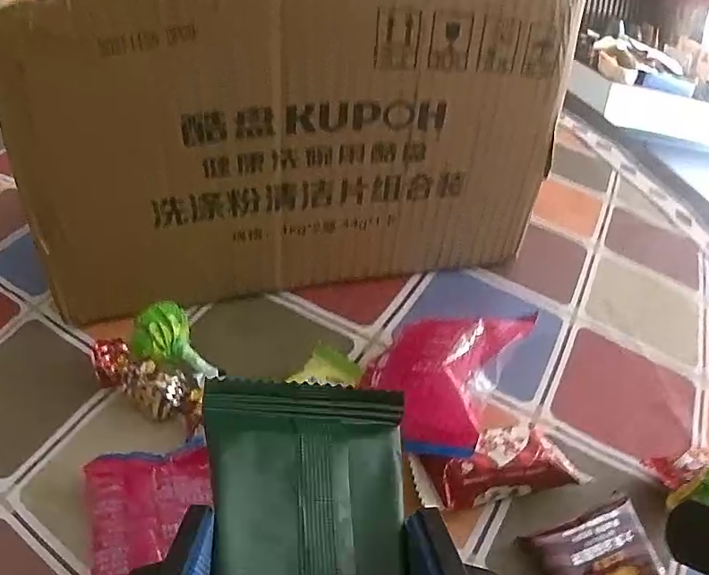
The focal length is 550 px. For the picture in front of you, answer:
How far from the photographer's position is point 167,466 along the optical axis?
163mm

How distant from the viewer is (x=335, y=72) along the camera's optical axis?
0.19 m

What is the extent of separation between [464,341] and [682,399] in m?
0.12

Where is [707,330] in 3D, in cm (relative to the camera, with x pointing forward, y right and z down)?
(26.2, 19.8, 1.5)

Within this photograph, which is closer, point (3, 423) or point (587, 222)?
point (3, 423)

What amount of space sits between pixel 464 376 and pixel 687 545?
0.09 meters

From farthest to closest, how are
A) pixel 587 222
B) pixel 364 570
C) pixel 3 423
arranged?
pixel 587 222 → pixel 3 423 → pixel 364 570

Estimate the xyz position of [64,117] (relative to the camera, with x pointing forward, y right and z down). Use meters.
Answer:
(0.166, -0.098, -0.063)

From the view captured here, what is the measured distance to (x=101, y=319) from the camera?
229mm

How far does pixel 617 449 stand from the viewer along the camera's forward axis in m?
0.20

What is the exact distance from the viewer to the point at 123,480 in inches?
6.09

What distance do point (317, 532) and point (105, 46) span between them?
6.26 inches

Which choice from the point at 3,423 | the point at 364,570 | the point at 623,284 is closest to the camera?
the point at 364,570

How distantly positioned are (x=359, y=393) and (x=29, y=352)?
0.17 meters

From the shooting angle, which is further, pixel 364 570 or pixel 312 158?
pixel 312 158

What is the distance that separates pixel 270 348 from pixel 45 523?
4.50 inches

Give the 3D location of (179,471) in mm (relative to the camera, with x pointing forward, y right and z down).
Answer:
(161, -55, 57)

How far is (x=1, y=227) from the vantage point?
0.30m

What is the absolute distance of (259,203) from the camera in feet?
0.71

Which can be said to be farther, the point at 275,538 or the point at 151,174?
the point at 151,174

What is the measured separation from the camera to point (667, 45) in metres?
2.19

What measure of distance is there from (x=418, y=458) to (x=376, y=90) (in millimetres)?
133

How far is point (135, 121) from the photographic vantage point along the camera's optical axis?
17.7 centimetres
